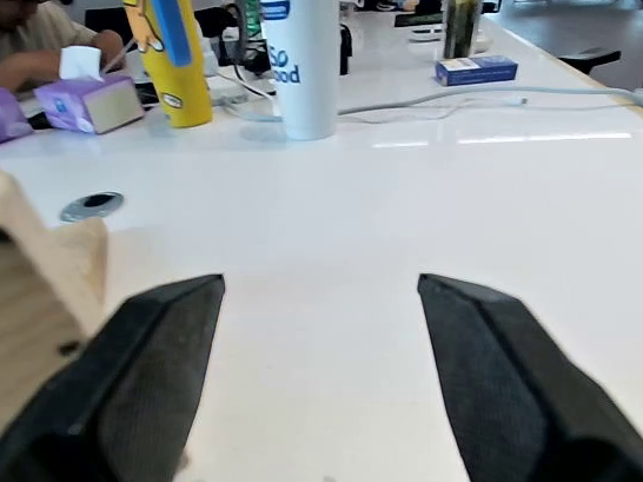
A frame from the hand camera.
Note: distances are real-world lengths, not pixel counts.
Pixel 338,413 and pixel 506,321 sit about thirteen centimetres from each other.
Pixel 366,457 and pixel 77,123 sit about sixty-three centimetres from each other.
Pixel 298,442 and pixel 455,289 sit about twelve centimetres from each other.
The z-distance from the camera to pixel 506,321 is seven centimetres.
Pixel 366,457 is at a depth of fifteen centimetres.
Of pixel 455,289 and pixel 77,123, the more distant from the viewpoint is pixel 77,123.
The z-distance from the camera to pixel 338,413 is seventeen centimetres.
